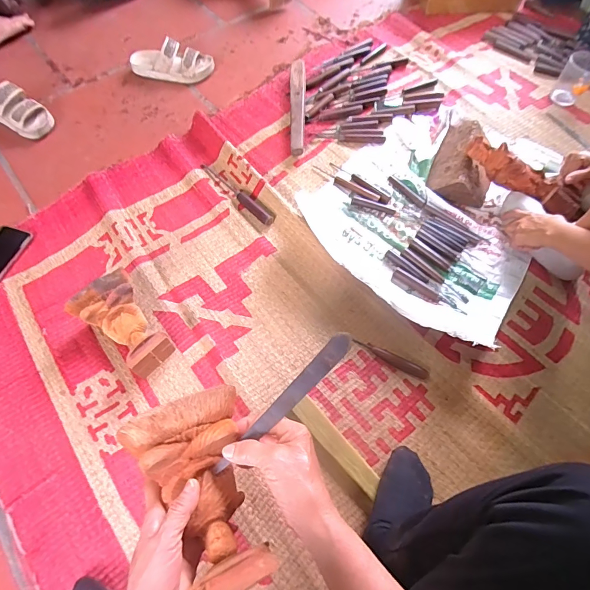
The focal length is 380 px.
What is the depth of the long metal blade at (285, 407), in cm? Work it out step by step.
Edge pixels: (346, 334), (219, 473)
Actual span ≈ 19.6 cm
Span in the image = sqrt((346 - 219)^2 + (473 - 334)^2) = 188 px
Depth = focal length * actual span / span in the image = 380 * 19.6 / 188 = 39.6 cm
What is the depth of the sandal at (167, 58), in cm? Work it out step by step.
Edge pixels: (131, 54), (215, 67)
Actual span ≈ 23.0 cm
Span in the image = sqrt((215 - 131)^2 + (67 - 54)^2) = 85 px
Depth = focal length * actual span / span in the image = 380 * 23.0 / 85 = 102.8 cm
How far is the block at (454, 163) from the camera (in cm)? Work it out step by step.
Edge pixels: (459, 120), (459, 206)
Actual span ≈ 20.2 cm
Span in the image = 206 - 120 = 86 px
Depth = focal length * actual span / span in the image = 380 * 20.2 / 86 = 89.3 cm
